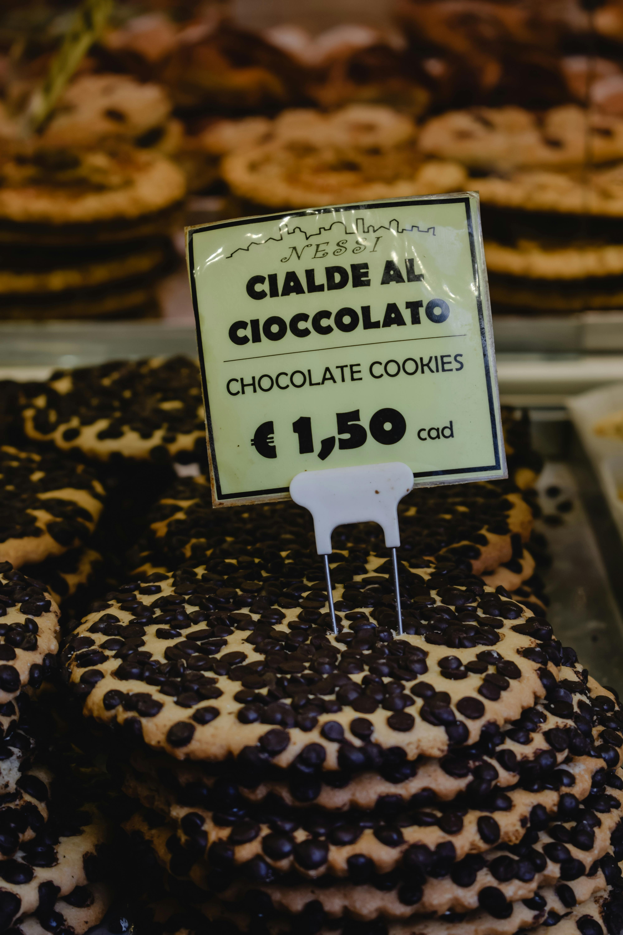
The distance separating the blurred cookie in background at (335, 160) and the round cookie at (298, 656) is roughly 16.0 inches.
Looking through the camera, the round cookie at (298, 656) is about 11.9 inches away.
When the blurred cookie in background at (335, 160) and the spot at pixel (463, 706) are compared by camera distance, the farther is the blurred cookie in background at (335, 160).
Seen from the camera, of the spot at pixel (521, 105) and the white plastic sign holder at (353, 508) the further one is the spot at pixel (521, 105).
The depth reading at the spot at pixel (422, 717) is 11.1 inches.
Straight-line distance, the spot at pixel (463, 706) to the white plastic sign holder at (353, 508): 2.5 inches.
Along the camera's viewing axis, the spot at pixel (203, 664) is 11.9 inches out.
